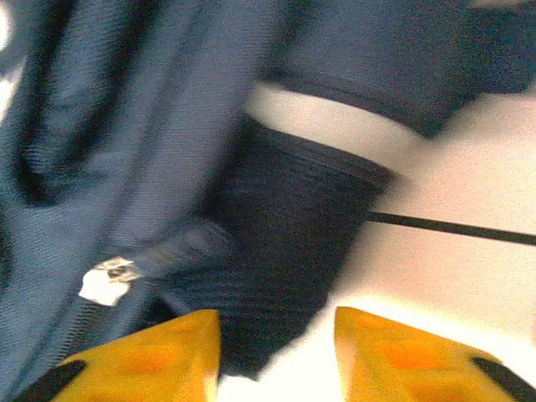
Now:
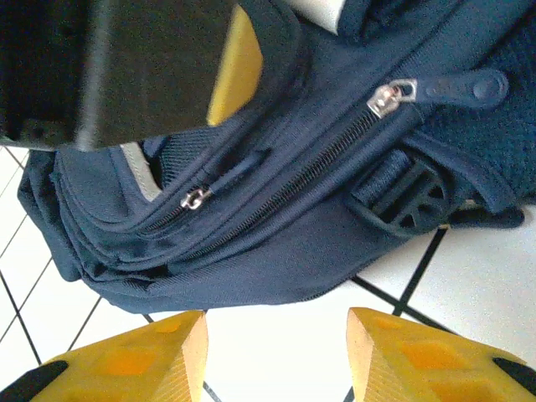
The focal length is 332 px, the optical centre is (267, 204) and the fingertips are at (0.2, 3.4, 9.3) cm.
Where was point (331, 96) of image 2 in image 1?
[35, 285]
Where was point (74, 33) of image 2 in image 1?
out of view
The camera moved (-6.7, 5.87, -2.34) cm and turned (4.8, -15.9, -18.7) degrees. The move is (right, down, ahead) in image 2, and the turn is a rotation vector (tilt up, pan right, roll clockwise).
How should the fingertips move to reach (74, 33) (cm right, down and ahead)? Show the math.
In image 1: out of view, so can't triangulate
Depth ~ 7.8 cm
Right of the camera = (x - centre x) * depth / focal length = (74 - 267) * 7.8 / 332 = -4.5 cm
Down from the camera = (y - centre y) * depth / focal length = (33 - 204) * 7.8 / 332 = -4.0 cm
From the fingertips = (right, down, depth) - fingertips = (-4.5, -4.0, 7.8) - (0.2, 3.4, 9.3) = (-4.7, -7.4, -1.5) cm
If I closed now, would that point be between the fingertips? no
